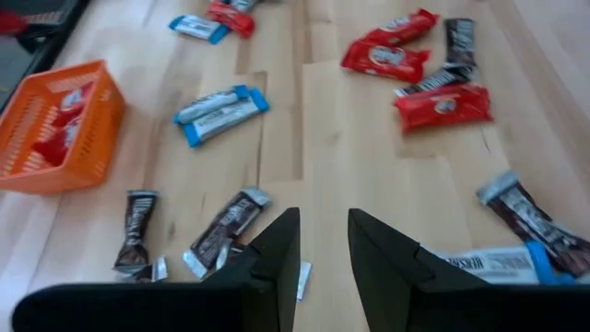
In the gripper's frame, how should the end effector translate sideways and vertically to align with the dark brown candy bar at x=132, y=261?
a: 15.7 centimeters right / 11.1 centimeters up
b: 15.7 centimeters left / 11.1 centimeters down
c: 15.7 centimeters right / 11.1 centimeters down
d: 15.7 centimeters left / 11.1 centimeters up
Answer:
b
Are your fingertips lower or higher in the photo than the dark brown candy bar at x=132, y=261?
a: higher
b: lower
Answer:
a
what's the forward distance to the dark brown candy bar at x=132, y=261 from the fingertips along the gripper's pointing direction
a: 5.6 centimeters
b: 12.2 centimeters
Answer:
b
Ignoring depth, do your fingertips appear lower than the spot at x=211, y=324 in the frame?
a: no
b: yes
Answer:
a
